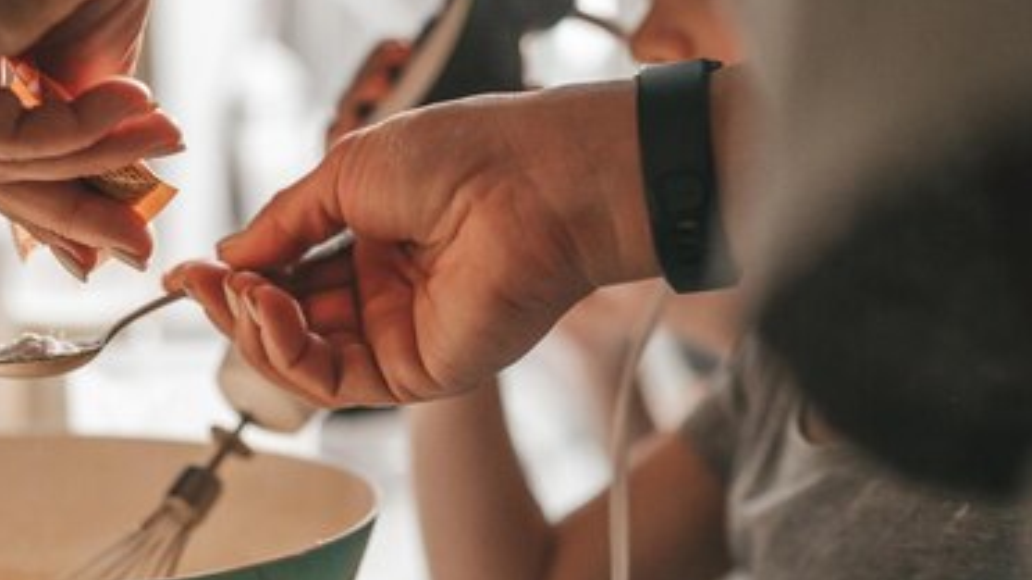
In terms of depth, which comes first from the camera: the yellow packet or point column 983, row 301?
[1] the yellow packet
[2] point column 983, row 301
[2] point column 983, row 301

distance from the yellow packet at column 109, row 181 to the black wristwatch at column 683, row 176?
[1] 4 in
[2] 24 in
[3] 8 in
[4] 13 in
[3] 8 in

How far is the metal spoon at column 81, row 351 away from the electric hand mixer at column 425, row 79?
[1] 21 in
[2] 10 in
[2] 10 in

